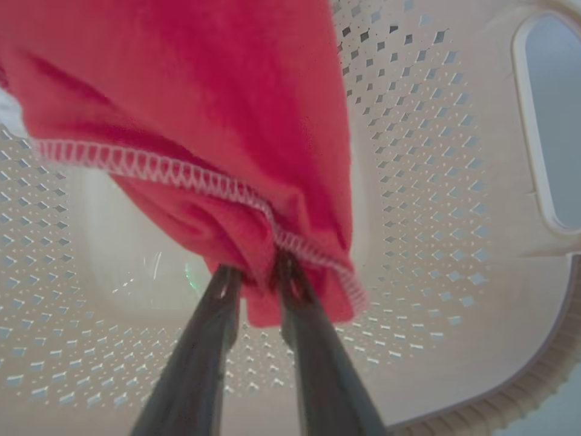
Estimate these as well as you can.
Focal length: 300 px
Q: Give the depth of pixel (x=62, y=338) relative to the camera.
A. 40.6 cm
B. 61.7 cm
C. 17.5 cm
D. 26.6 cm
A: C. 17.5 cm
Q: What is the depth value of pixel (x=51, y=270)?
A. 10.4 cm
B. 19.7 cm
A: B. 19.7 cm
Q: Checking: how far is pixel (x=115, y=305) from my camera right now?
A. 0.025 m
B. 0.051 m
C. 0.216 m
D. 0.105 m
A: C. 0.216 m
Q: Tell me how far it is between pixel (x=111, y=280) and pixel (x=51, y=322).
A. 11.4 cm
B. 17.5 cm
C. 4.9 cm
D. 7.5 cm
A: C. 4.9 cm
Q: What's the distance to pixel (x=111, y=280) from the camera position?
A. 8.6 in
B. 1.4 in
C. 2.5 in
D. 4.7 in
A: A. 8.6 in
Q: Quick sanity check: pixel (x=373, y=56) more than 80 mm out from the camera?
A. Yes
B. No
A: A. Yes
